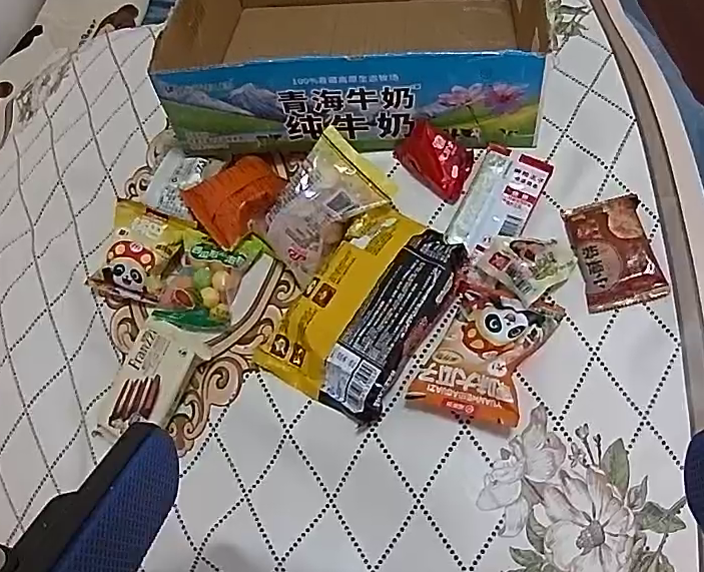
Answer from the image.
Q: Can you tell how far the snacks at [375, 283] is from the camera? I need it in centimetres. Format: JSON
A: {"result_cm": 47.5}
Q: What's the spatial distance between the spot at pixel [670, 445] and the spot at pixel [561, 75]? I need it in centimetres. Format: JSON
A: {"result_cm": 37.1}
